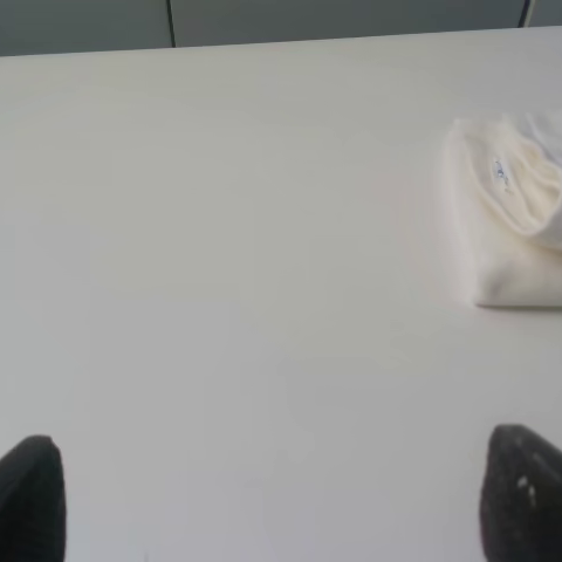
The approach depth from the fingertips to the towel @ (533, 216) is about 32.2 cm.
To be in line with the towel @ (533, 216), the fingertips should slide 17.7 cm right.
